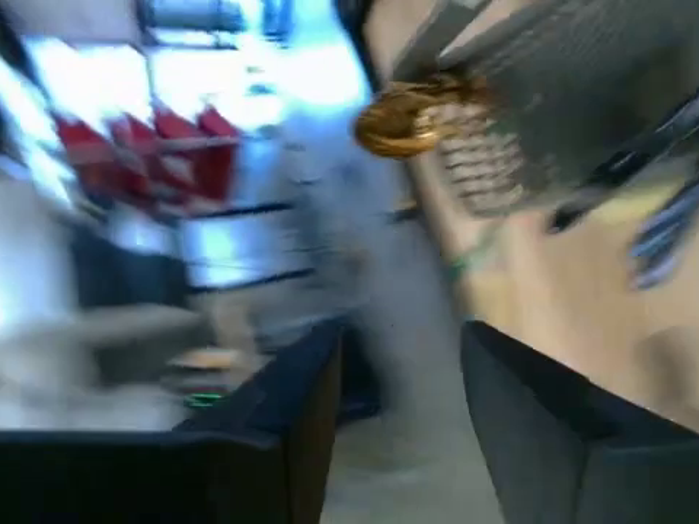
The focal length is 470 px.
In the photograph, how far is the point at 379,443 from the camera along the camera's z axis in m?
2.651

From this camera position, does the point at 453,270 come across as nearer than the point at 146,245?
Yes

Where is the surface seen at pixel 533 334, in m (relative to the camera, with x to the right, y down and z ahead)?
(0.187, 0.073, 0.477)

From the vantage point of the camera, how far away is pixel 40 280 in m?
2.826

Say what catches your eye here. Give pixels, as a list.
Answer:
- caddy [580, 88]

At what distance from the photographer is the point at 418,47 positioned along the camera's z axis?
0.799ft

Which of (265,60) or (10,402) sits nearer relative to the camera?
(10,402)

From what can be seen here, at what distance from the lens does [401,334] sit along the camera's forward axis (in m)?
2.254

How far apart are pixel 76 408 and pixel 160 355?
516mm

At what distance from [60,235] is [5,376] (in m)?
0.890

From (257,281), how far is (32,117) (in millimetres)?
1904

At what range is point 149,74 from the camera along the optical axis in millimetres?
3622

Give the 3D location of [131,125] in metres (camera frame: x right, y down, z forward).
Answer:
(-1.500, -0.937, 3.240)

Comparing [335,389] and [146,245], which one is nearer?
[335,389]

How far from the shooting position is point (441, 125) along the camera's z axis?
0.992 feet

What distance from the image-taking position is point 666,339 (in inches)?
13.88

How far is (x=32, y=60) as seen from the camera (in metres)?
3.377

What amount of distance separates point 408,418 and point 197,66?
10.242 feet
